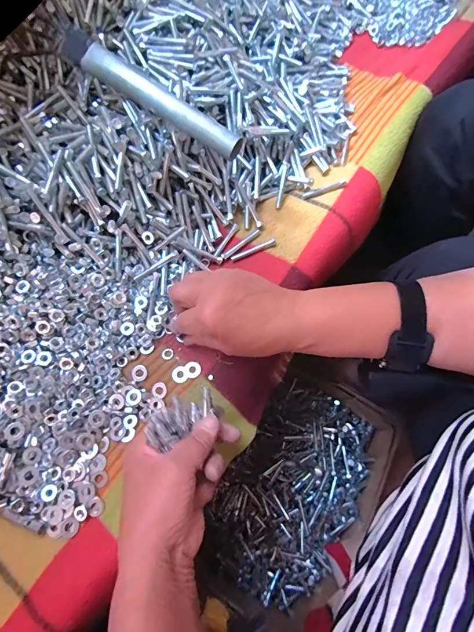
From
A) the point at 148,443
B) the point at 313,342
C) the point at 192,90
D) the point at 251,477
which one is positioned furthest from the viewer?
the point at 251,477

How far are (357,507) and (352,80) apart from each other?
712mm

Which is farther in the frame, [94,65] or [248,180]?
[248,180]

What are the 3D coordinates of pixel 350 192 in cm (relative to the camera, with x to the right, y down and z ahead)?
(14.7, -16.0, 43.6)

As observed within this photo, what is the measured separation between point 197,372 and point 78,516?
17.5 cm

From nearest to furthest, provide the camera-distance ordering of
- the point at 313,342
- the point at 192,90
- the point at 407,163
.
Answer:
the point at 313,342 < the point at 192,90 < the point at 407,163

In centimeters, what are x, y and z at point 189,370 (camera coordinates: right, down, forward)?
(-5.0, 5.8, 35.9)

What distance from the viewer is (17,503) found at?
1.048 feet

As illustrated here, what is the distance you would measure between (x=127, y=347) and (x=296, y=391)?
17.05 inches

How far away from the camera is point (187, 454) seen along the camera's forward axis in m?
0.262

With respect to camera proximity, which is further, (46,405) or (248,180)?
(248,180)

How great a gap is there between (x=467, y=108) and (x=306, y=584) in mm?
752

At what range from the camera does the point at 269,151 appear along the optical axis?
1.443ft

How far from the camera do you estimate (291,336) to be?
1.004ft

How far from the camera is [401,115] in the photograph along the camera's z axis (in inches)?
18.73

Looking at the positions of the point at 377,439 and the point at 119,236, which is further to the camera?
the point at 377,439

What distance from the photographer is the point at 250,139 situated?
405 mm

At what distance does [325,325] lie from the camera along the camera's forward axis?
0.305 m

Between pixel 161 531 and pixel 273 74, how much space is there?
53.7 cm

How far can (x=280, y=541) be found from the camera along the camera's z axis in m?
0.567

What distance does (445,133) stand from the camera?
0.447 metres

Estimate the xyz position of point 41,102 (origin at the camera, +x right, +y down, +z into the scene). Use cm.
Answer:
(-23.5, -25.7, 40.3)

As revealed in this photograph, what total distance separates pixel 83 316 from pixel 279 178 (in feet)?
0.949
